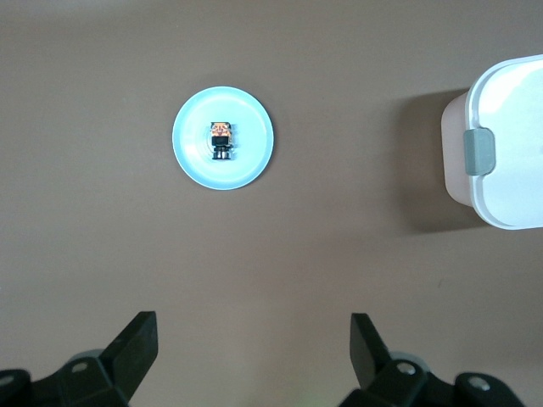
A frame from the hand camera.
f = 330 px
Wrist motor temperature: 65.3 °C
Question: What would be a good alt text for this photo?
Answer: A robot gripper's view of a tiny figure on a light blue round dish, with a white lidded container off to the right.

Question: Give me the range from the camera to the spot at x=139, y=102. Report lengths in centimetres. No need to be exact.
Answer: 61

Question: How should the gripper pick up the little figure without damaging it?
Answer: Close the jaws gently around its body and lift it straight up, avoiding a hard squeeze.

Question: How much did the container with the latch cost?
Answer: The photo gives no way to tell what the container cost.

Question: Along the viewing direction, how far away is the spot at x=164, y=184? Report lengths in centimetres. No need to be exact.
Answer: 63

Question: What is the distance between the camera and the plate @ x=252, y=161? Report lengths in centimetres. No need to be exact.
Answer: 61

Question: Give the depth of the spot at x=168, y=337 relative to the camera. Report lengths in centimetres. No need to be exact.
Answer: 66

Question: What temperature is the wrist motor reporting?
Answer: The wrist motor is reporting 65.3 °C.

